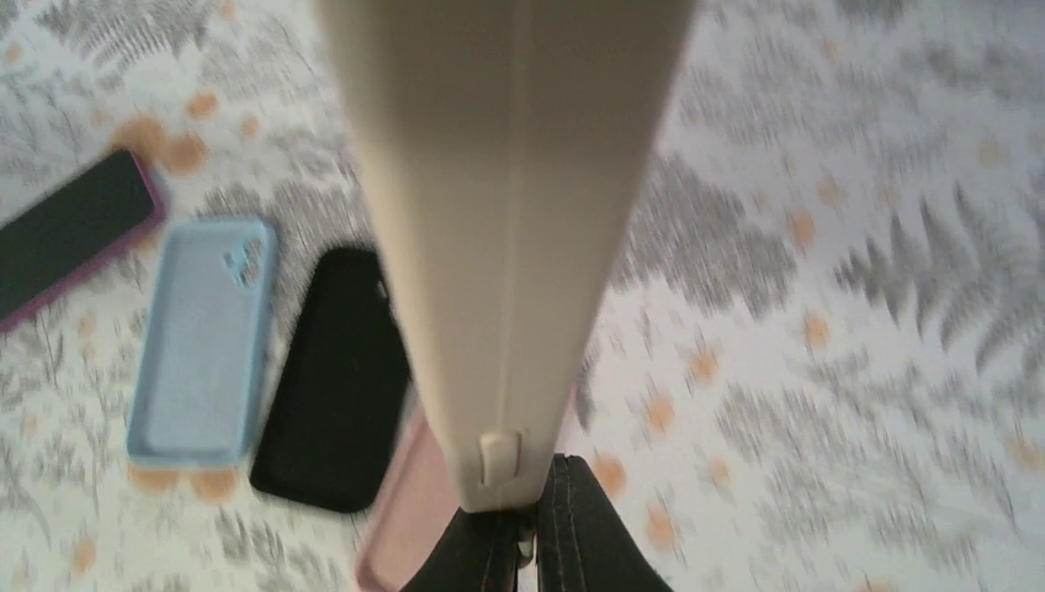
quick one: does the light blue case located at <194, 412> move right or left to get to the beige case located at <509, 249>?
right

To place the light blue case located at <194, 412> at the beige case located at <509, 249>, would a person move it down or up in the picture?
up

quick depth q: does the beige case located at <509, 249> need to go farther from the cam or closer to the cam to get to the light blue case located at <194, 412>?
farther

